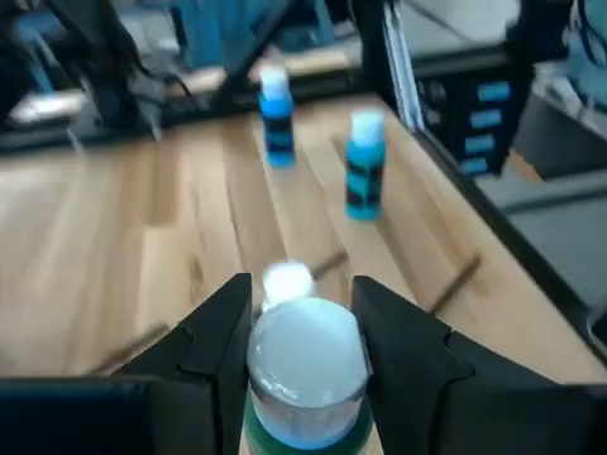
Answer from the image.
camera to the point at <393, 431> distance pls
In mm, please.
about 79 mm
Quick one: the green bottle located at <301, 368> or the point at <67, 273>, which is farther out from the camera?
the point at <67, 273>
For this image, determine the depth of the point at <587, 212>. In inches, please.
about 62.2 in
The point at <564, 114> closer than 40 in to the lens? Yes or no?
no
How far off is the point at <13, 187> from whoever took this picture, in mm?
about 468 mm
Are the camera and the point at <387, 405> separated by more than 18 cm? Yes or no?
no
